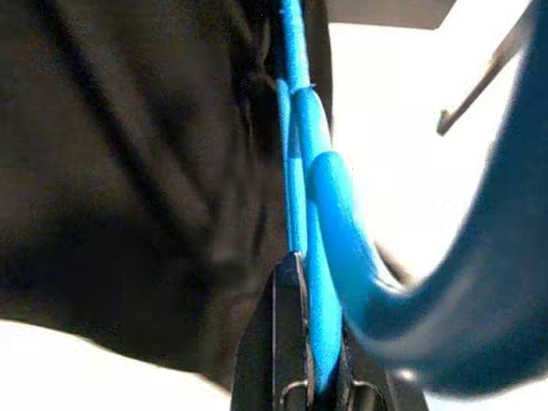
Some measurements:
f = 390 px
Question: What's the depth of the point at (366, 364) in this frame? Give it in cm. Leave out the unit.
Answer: 6.6

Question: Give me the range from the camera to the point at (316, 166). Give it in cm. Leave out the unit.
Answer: 7.0

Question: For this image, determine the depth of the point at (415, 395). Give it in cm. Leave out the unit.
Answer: 6.3

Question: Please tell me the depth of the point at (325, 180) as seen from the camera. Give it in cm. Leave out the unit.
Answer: 6.7

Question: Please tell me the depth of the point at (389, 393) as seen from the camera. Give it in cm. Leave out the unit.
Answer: 6.2

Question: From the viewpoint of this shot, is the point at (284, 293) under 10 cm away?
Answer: yes

